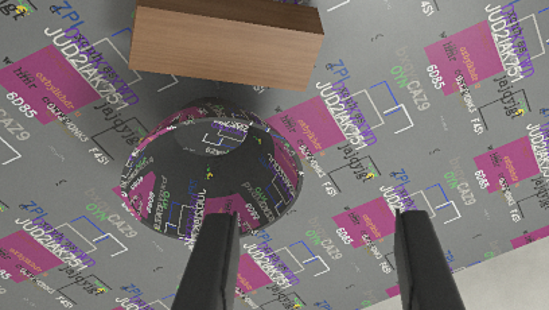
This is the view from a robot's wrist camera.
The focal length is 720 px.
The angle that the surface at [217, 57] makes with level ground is 0°.
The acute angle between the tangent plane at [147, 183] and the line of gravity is 28°.
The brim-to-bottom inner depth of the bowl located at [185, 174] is 6.4cm.
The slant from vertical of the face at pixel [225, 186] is 31°.
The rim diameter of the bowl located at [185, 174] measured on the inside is 13.2cm.
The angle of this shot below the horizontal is 45°.
